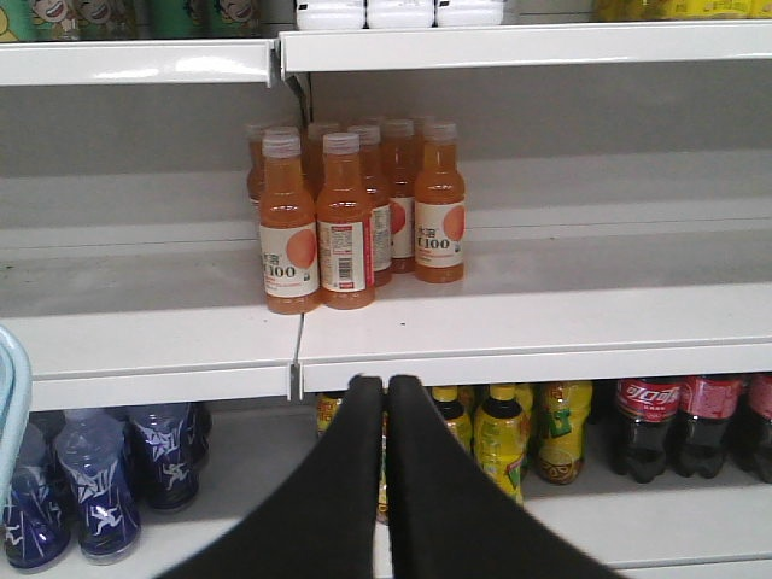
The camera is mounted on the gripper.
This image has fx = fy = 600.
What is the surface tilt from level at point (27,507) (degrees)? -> 89 degrees
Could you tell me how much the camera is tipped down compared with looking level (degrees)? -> 25 degrees
